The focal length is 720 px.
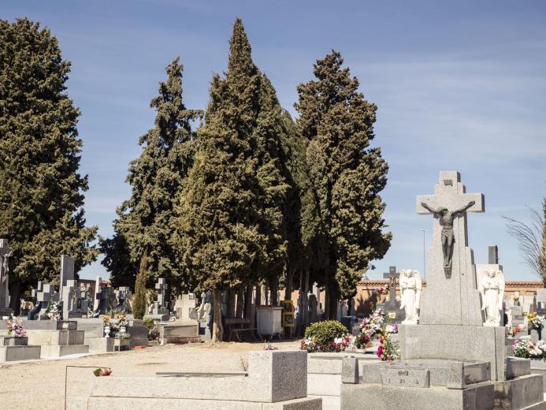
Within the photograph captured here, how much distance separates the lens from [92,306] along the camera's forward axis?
41.3 meters

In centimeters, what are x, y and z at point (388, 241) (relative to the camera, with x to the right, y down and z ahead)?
(653, 208, 4084)

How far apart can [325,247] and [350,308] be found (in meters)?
15.2

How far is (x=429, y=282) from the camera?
41.9ft

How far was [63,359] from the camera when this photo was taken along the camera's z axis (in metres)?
21.8

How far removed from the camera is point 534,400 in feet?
40.0

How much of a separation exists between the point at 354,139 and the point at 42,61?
1884 cm

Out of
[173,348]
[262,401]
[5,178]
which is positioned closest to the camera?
[262,401]

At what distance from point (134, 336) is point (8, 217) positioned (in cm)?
1631

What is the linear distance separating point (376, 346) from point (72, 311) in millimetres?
15956

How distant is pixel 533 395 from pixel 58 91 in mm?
36289

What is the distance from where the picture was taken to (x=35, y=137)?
40.5 metres

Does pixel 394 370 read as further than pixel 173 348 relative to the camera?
No

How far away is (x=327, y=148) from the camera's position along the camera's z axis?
129 feet

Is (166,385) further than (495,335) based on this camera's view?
No

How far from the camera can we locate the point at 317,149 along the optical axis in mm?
37470

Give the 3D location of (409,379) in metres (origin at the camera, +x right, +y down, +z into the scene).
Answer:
(1.88, 2.41, 9.95)

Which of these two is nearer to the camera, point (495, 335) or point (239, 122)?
point (495, 335)

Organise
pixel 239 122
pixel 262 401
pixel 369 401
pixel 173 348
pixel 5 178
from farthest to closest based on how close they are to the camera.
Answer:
pixel 5 178, pixel 239 122, pixel 173 348, pixel 369 401, pixel 262 401

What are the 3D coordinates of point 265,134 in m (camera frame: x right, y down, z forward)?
(-0.31, -3.12, 31.72)

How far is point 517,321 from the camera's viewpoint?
30.0m

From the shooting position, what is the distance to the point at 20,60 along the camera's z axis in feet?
135

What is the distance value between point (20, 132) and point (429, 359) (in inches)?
1321
